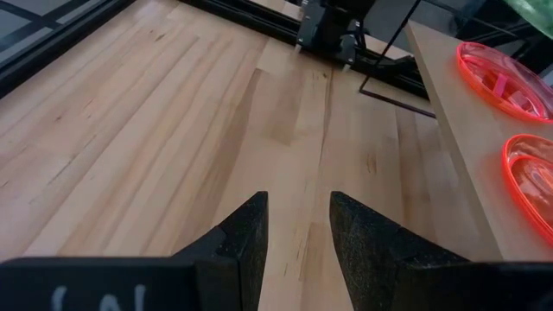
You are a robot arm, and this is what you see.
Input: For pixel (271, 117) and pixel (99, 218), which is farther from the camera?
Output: Pixel (271, 117)
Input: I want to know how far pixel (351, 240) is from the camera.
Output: 8.4 cm
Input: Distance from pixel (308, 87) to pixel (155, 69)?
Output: 25.6 cm
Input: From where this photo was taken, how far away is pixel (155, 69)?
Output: 42.0 cm
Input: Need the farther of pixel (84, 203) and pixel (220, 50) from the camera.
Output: Pixel (220, 50)
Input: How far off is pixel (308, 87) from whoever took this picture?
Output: 50.8 cm
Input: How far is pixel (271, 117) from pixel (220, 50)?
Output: 17.1 cm
